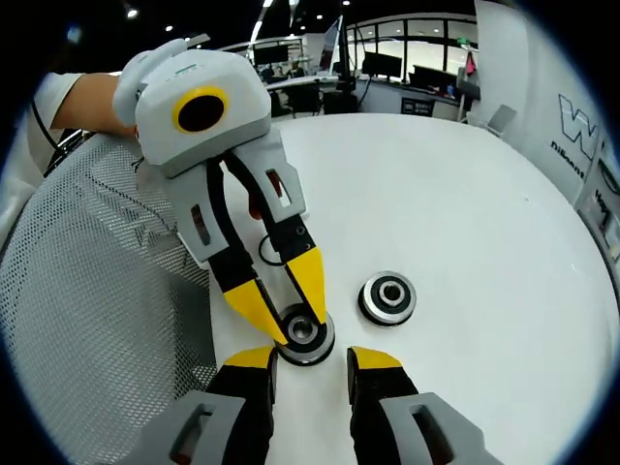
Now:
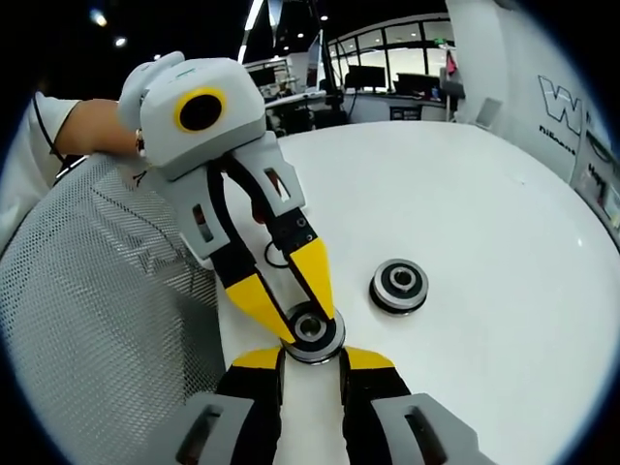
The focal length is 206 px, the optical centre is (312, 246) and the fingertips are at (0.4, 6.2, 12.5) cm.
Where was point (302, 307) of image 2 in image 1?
[296, 308]
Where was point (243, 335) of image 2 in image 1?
[236, 333]
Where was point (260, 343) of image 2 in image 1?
[252, 342]
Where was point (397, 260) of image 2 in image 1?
[389, 272]
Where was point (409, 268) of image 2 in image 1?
[399, 283]
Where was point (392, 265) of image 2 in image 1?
[383, 278]
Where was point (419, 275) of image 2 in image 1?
[409, 291]
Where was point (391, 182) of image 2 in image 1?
[395, 185]
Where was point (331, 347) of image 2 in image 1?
[321, 350]
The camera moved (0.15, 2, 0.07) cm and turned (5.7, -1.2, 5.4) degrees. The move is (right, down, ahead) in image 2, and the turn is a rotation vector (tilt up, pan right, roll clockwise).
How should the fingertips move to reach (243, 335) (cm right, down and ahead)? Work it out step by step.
In image 1: (236, 333)
Lens distortion: large, but it has little effect on this depth
Corrected for the turn = (236, 333) rotated by (-5.7, 1.2, -5.4) degrees = (247, 365)
Disparity in y = 365 - 335 = 30 px
Pixels from centre = 365 - 246 = 119 px
Depth = (focal length * move down - pixels from centre * move ahead) / disparity = (206 * 2 - 119 * 0.07) / 30 = (412 - 8.33) / 30 = 403.67 / 30 = 13.5 cm
Right of the camera ≈ -5.1 cm
Down from the camera ≈ 6.6 cm
Offset = (right, down, depth) - fingertips = (-5.1, 6.6, 13.5) - (0.4, 6.2, 12.5) = (-5.5, 0.4, 1.0) cm
Would the fingertips close on that exact spot? no
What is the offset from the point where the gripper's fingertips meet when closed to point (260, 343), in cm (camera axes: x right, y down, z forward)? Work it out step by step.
In image 1: (252, 342)
Lens distortion: large, but it has little effect on this depth
Corrected for the turn = (252, 342) rotated by (-5.7, 1.2, -5.4) degrees = (264, 373)
Disparity in y = 373 - 343 = 30 px
Pixels from centre = 373 - 246 = 127 px
Depth = (focal length * move down - pixels from centre * move ahead) / disparity = (206 * 2 - 127 * 0.07) / 30 = (412 - 8.89) / 30 = 403.11 / 30 = 13.4 cm
Right of the camera ≈ -3.8 cm
Down from the camera ≈ 7.0 cm
Offset = (right, down, depth) - fingertips = (-3.8, 7.0, 13.4) - (0.4, 6.2, 12.5) = (-4.2, 0.8, 0.9) cm
Would the fingertips close on that exact spot? maybe
